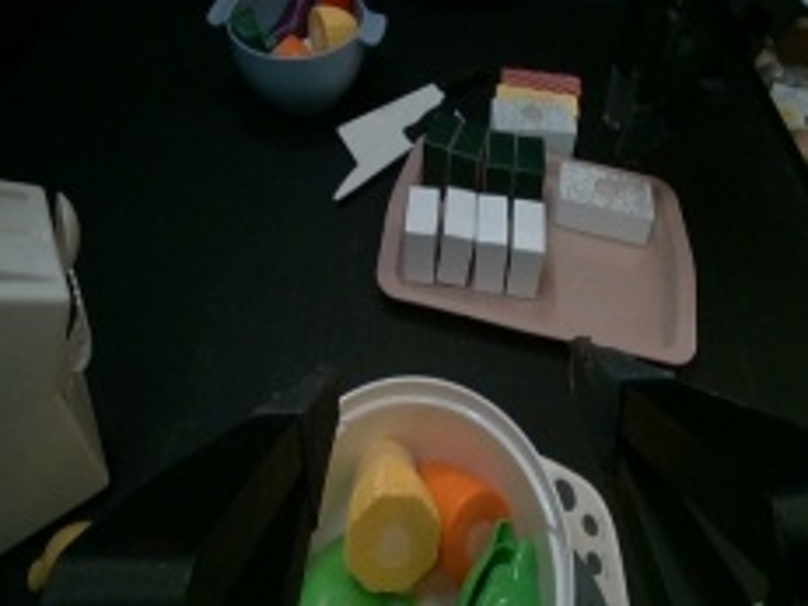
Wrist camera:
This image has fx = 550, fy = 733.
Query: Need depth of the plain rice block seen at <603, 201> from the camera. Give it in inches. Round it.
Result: ~18 inches
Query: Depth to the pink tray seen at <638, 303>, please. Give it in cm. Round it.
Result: ~42 centimetres
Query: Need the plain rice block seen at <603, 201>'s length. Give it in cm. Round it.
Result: ~8 centimetres
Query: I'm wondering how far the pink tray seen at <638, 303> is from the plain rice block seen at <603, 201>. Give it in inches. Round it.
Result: ~3 inches
